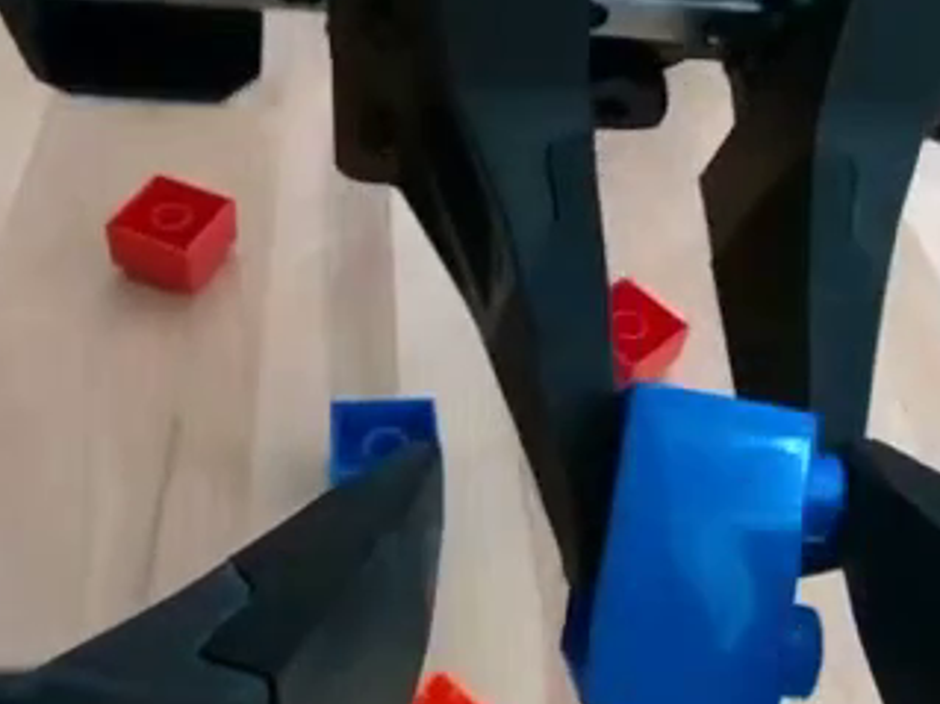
Suppose a calibration error shifted a marker from the small blue block at 375,422 to the red block at 172,228. In which direction is the shift, left or right?
A) right B) left
=> B
If the arm carries something sideways from the red block at 172,228 to the small blue block at 375,422, which direction does it move across the picture, left or right?
A) left B) right
=> B
